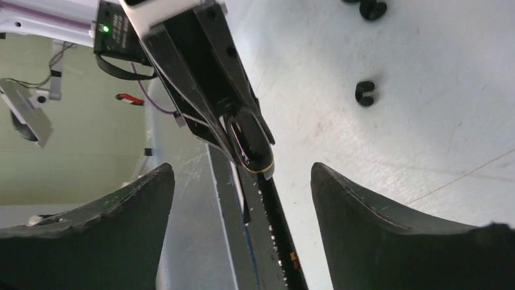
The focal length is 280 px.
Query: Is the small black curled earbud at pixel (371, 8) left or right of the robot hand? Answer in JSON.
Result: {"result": "right"}
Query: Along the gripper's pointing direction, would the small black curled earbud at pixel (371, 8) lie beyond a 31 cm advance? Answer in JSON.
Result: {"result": false}
